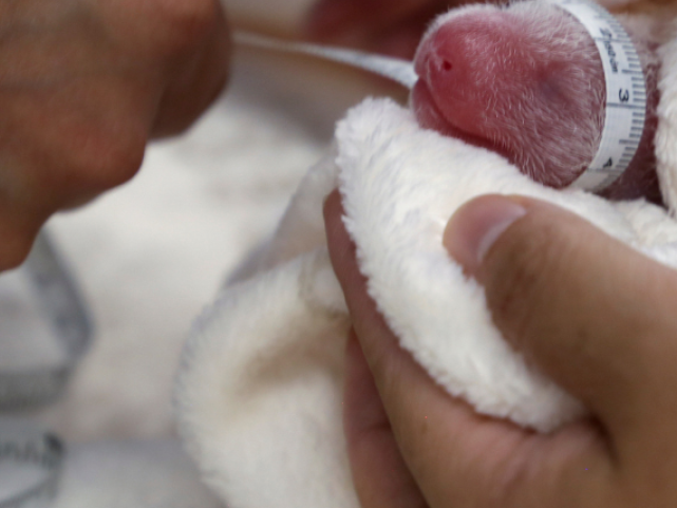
Q: Find the distance between the pink newborn panda cub @ <529, 92> and the camera. Roughly is fine.
A: 29 cm
